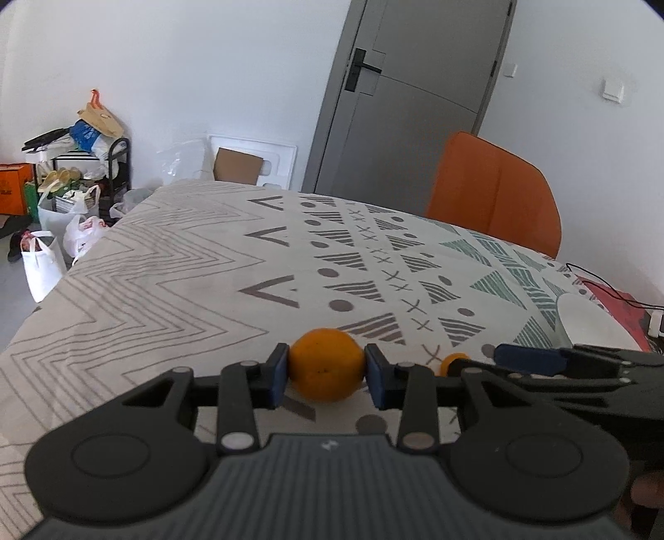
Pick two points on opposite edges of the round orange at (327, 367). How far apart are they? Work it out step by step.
Physical size ≈ 3.4 cm
Edge pixels: (327, 328), (327, 402)
Apparent size = 402 − 328 = 74 px
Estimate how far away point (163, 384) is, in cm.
8.4
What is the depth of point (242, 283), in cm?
22.5
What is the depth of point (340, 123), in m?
1.415
